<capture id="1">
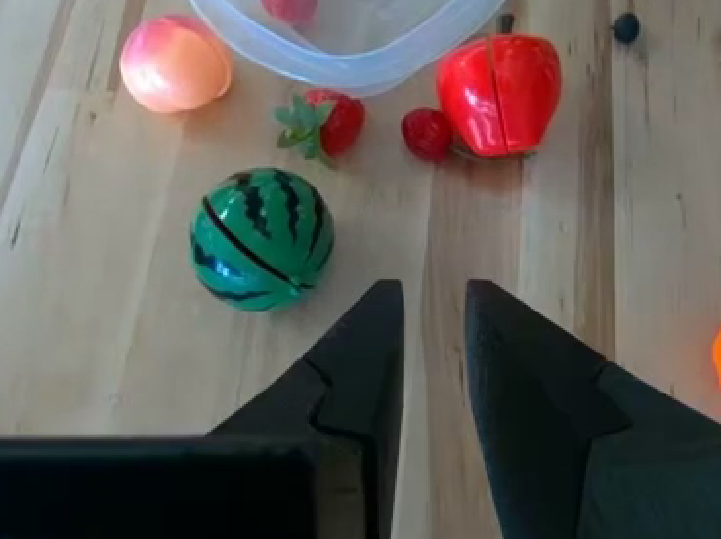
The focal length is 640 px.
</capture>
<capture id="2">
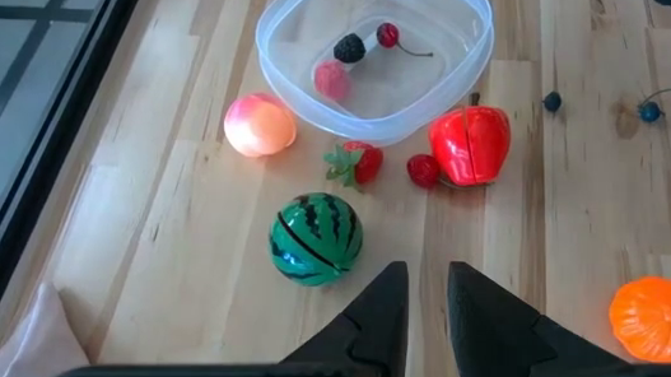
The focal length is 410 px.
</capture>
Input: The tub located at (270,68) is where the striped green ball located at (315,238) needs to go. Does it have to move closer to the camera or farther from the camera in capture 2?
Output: farther
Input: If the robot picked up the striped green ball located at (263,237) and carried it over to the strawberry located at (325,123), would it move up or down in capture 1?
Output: up
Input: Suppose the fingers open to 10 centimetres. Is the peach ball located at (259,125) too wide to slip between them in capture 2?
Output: nope
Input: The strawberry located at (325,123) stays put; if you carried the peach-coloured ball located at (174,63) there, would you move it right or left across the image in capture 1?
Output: right
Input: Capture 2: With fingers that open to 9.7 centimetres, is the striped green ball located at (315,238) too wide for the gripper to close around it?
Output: nope
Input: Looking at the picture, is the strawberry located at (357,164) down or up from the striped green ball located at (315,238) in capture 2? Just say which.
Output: up
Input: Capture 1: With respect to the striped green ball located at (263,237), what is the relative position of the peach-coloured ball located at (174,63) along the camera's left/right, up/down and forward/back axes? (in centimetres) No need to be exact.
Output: left: 5 centimetres, up: 8 centimetres and forward: 6 centimetres
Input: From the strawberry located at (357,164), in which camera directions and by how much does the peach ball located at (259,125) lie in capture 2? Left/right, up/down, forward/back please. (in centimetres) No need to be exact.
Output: left: 7 centimetres, up: 3 centimetres and forward: 1 centimetre
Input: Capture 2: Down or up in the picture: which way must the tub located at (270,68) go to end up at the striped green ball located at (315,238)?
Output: down
